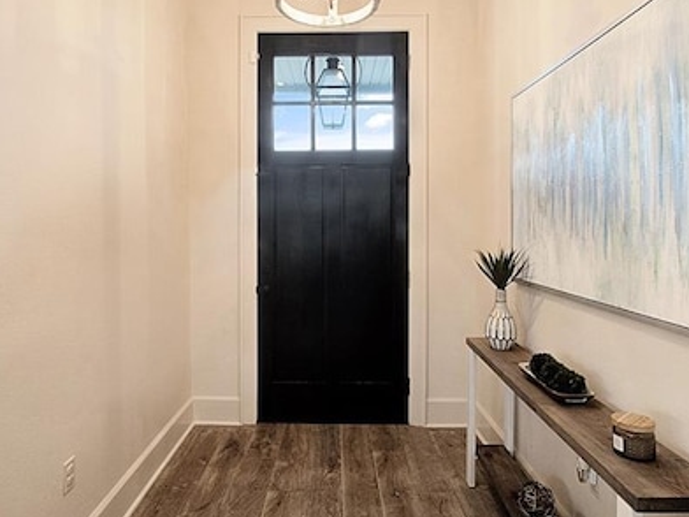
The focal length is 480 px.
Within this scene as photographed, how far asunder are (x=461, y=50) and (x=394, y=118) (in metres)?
0.63

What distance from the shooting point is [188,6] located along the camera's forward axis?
3.12 meters

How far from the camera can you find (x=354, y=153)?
10.6ft

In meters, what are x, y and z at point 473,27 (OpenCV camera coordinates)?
(0.85, -1.55, 3.17)

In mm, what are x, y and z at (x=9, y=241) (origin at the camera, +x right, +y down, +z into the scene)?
(-1008, -53, 1407)

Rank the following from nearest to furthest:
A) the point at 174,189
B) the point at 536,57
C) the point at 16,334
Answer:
1. the point at 16,334
2. the point at 536,57
3. the point at 174,189

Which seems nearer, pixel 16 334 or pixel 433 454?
pixel 16 334

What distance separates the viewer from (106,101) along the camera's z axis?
2009 millimetres

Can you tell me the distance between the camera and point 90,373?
190 centimetres

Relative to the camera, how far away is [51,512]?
167 centimetres

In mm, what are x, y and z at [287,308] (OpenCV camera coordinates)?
(-396, 331, 3312)

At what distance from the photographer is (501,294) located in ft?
7.93

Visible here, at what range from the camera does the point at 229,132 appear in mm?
3212

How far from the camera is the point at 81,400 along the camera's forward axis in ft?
6.05

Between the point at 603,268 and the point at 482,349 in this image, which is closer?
the point at 603,268

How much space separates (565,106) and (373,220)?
5.03ft

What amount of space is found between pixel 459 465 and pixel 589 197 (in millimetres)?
1748

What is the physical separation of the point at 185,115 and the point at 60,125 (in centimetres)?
154

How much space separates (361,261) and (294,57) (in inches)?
57.8

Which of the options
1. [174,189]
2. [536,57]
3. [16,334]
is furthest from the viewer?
[174,189]

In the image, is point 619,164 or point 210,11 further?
point 210,11

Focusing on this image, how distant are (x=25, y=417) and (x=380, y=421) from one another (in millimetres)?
2294

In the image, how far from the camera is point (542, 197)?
219 centimetres
